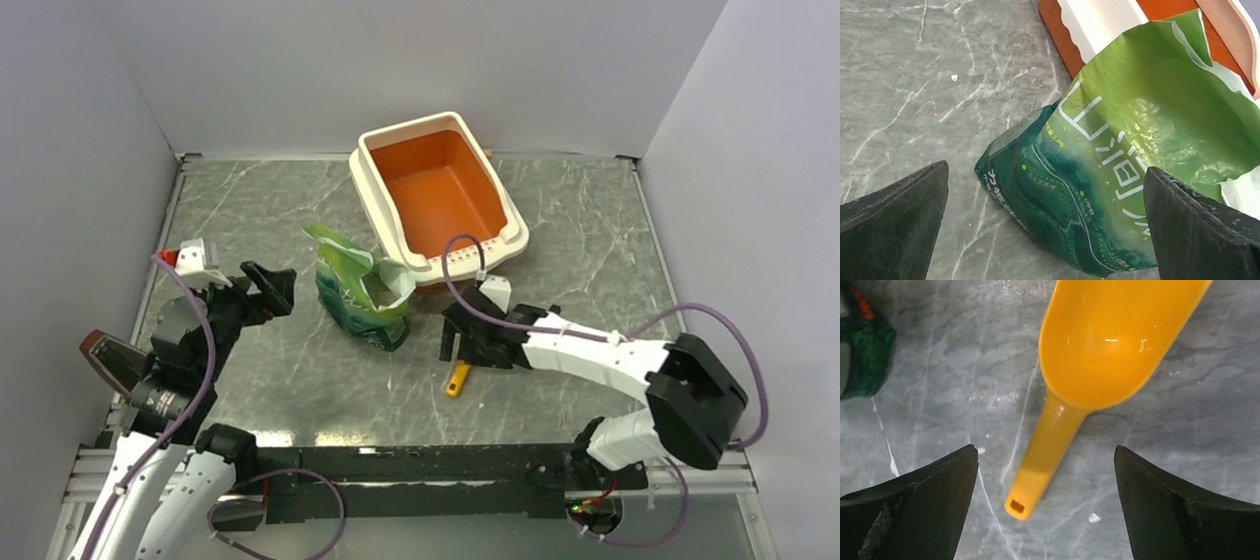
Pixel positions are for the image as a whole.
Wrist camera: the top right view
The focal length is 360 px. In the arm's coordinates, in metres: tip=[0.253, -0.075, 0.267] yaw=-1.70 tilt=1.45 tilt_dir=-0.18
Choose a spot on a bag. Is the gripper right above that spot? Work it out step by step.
Bag: pixel (1044, 182)
Going straight down, the gripper lands at: (941, 271)
Offset right in the image ~ 0.057 m
Offset up in the image ~ 0.061 m
Image right, in the arm's axes = (cos(yaw), sin(yaw)) = (cos(-1.70), sin(-1.70)) = (-0.129, -0.992)
Image up, in the arm's axes = (-sin(yaw), cos(yaw)) = (0.992, -0.129)
Move = offset right * image right + offset up * image up = 0.057 * (-0.129, -0.992) + 0.061 * (0.992, -0.129) = (0.053, -0.064) m
New position = tip + move = (0.253, -0.075) + (0.053, -0.064) = (0.306, -0.139) m
Length of the move = sqrt(0.053**2 + (-0.064)**2) = 0.083 m
Lined up (within 0.02 m)? 0.083 >= 0.02, so no
